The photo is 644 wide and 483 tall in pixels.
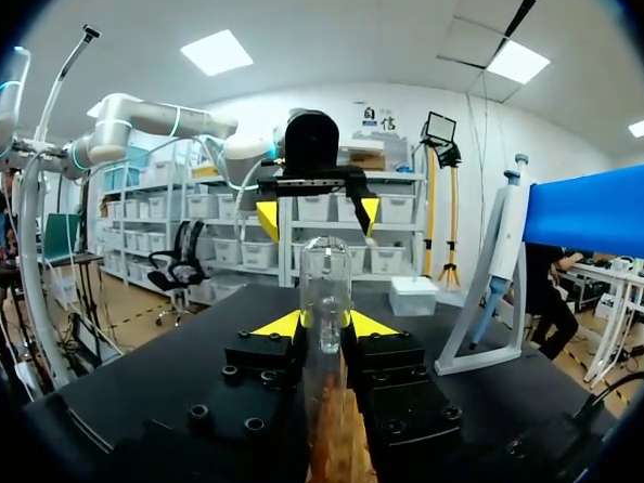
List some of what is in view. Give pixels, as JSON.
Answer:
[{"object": "clear glass test tube", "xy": [325, 275]}]

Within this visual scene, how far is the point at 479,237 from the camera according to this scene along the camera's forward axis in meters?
2.064

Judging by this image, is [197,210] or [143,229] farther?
[143,229]

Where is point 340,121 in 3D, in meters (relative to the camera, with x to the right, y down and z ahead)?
(0.203, -1.301, 2.245)

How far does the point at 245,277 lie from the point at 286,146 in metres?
2.165

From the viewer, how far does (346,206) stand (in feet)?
5.954

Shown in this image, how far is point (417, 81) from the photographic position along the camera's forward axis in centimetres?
198.8

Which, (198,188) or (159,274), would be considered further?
(198,188)

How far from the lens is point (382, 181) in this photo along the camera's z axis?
77.75 inches

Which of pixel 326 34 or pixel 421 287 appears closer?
pixel 421 287

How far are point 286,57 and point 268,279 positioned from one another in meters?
2.283

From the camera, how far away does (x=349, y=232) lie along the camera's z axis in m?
2.147

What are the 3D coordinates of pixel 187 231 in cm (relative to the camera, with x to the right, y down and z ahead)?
(-124.2, -8.2, 184.5)

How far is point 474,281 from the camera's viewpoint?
0.257m

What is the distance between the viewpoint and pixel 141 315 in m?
1.688

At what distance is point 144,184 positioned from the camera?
2215mm

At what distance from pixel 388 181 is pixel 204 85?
2.514 metres

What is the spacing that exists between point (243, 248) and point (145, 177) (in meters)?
1.874
